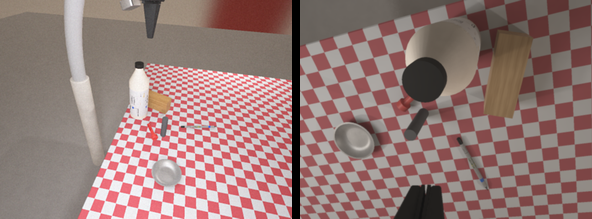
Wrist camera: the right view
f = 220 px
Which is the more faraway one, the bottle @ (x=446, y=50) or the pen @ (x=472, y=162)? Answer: The pen
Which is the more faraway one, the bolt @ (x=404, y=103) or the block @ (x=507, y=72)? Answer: The bolt
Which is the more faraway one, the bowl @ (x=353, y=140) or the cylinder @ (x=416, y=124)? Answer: The bowl
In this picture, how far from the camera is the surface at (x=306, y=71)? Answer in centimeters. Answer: 41.5 centimeters
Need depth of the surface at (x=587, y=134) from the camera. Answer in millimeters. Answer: 372 millimeters
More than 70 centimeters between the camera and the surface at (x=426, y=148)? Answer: No
